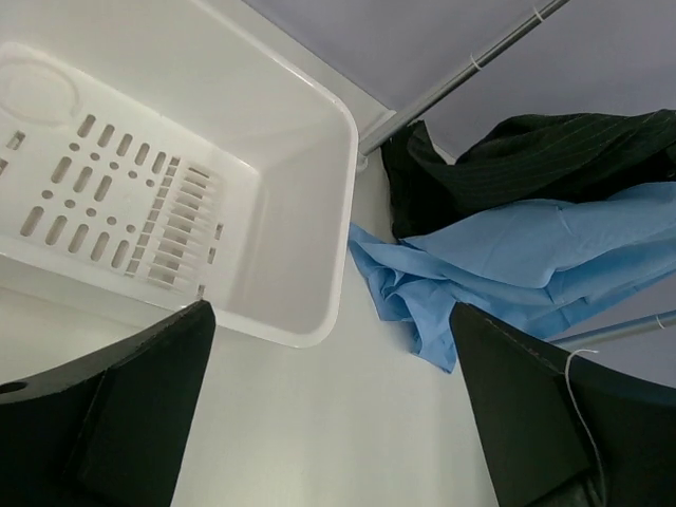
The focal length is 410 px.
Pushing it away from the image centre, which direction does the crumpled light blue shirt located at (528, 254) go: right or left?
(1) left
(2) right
(2) right
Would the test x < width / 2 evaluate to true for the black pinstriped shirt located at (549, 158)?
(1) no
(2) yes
(1) no
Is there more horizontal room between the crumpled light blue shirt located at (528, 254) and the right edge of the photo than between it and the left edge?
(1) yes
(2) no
(2) no
